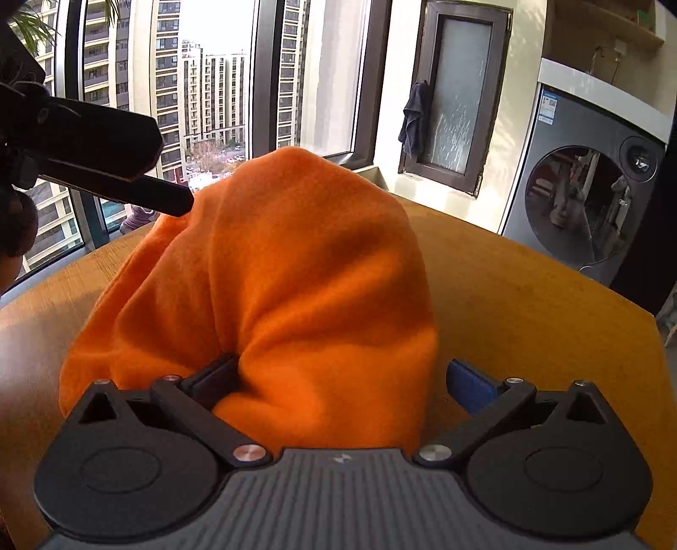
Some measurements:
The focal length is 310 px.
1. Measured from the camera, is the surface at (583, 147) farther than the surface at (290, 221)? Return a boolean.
true
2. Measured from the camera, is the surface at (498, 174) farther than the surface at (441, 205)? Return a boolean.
false
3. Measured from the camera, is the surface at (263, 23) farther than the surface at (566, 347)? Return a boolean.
true
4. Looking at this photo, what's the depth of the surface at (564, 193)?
41.9 inches
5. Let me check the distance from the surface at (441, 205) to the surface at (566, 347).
57.9 inches
